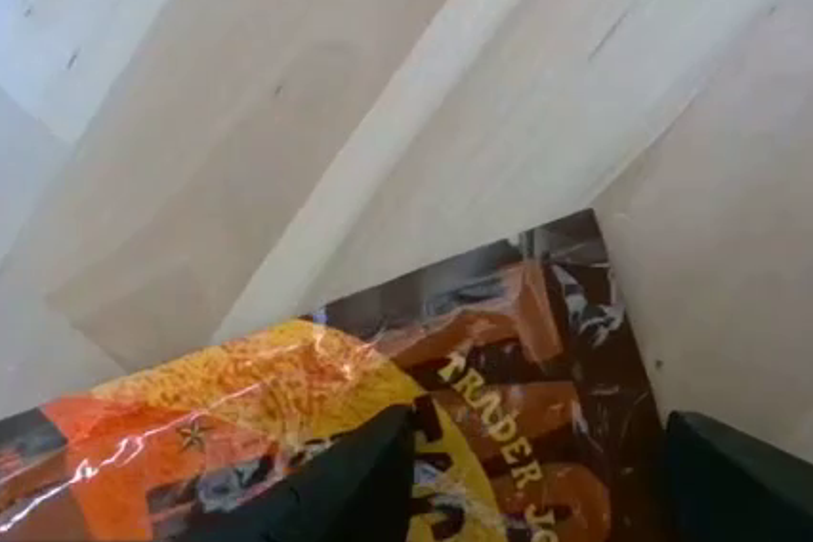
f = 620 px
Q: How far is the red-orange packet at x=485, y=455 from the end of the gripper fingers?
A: approximately 9 mm
